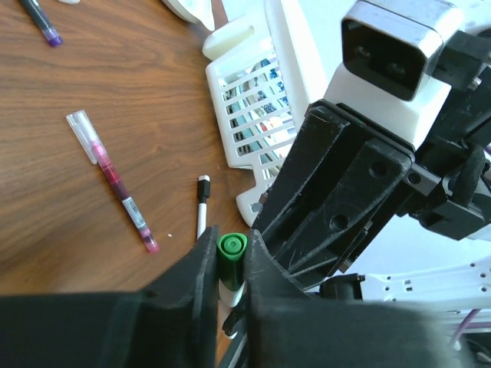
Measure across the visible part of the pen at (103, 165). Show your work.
Real size ≈ 13.9 cm
Edges: (74, 113), (151, 252)
Apparent size = sqrt((151 - 74)^2 + (252 - 113)^2) = 159 px
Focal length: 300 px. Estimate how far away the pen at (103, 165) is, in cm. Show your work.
Distance from the camera = focal length * real size / apparent size = 300 * 13.9 / 159 = 26.2 cm
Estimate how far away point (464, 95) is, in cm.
18.0
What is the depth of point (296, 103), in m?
0.398
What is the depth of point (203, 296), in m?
0.080
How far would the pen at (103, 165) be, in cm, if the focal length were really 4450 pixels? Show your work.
Distance from the camera = focal length * real size / apparent size = 4450 * 13.9 / 159 = 389.0 cm
